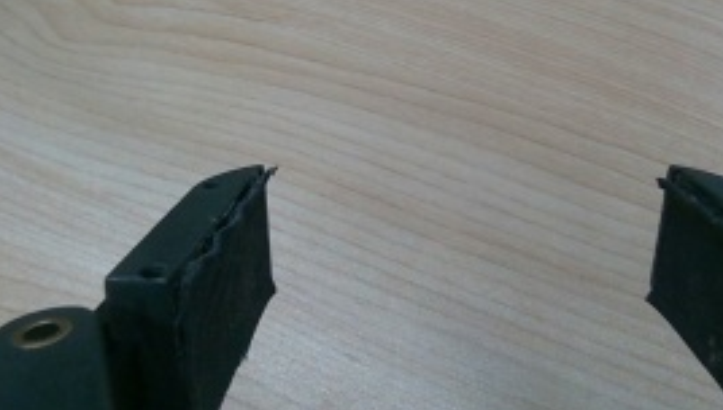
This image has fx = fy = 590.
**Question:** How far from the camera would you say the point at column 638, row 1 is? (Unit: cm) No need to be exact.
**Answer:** 21

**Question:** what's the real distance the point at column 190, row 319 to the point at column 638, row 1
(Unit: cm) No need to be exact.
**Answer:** 21

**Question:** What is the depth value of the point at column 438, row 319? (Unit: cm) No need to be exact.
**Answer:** 15

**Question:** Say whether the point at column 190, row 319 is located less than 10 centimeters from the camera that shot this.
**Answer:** Yes.

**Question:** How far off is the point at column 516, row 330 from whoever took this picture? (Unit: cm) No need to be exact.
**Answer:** 15

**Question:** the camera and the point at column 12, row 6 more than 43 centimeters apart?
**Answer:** No.

